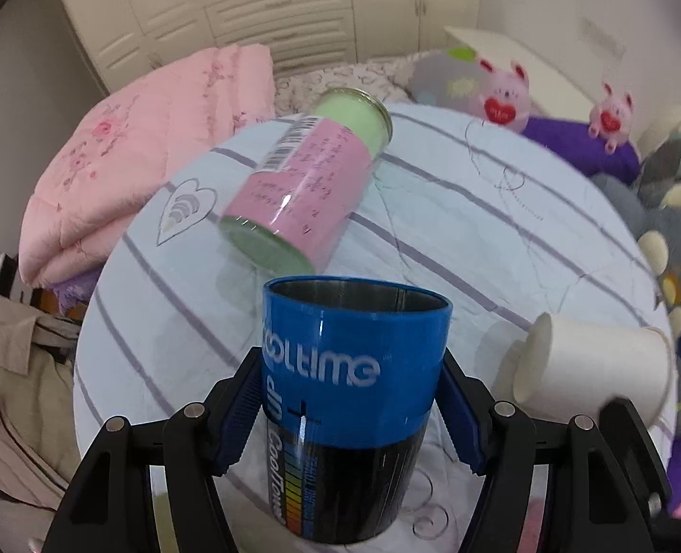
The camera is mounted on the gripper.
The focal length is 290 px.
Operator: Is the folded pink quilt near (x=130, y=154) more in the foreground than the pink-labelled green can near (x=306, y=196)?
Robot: No.
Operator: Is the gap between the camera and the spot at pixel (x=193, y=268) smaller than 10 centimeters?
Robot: No.
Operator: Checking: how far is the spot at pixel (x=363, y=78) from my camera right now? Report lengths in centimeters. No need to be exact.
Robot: 105 centimeters.
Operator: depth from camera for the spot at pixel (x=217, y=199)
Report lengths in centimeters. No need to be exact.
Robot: 23 centimeters.
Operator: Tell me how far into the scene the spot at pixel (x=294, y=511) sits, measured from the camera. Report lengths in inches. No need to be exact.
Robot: 3 inches.
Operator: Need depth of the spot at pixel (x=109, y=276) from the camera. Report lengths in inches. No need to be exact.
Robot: 8 inches.
